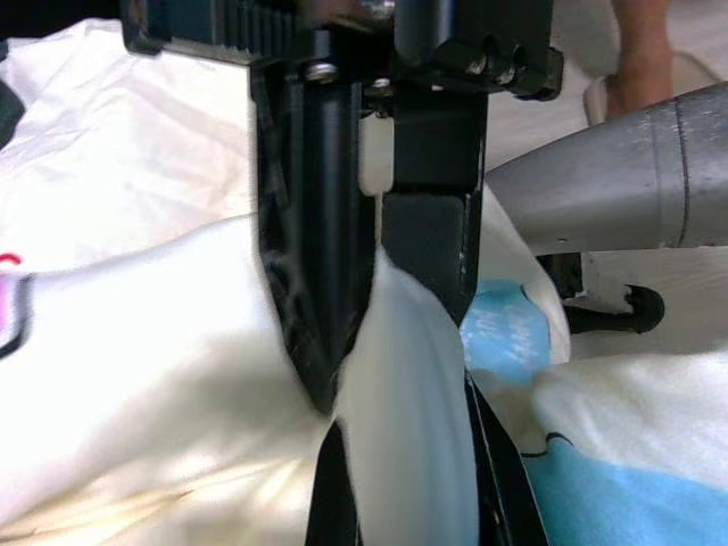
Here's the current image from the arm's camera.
Q: From this vantage point, how far off is the spot at pixel <375, 32>? Roughly is fine.
A: About 77 mm.
Q: Estimate the distance from the camera to the spot at pixel <226, 120>. Roughly is fine.
A: About 288 mm.
Q: Depth to the spot at pixel <352, 155>, please. Roughly is fine.
A: About 83 mm.
Q: How far away from the viewer does the spot at pixel <545, 317> sit? Roughly is fine.
A: About 269 mm.
Q: What's the camera's distance to the spot at pixel <176, 416>? Roughly is fine.
A: About 100 mm.
Q: Report the depth value at the spot at pixel <199, 509>. Roughly is fine.
A: About 108 mm.
